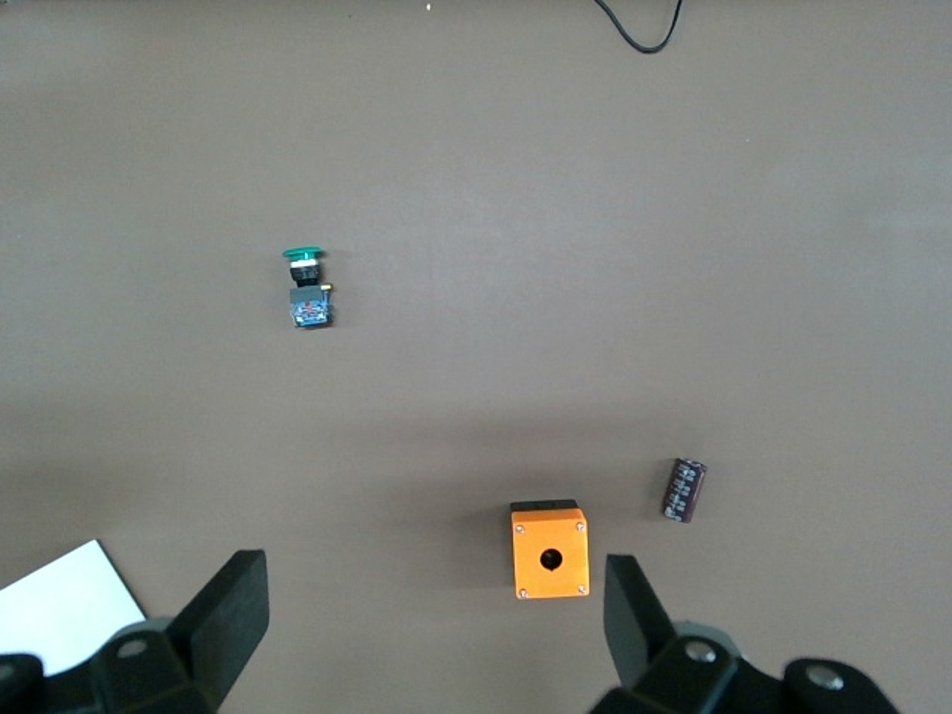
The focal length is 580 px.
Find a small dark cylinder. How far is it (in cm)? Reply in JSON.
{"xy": [683, 490], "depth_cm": 59.4}
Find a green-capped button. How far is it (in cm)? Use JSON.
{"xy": [305, 287], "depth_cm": 57.6}
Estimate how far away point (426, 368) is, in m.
0.609
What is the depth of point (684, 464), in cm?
59.9
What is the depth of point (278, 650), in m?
0.636
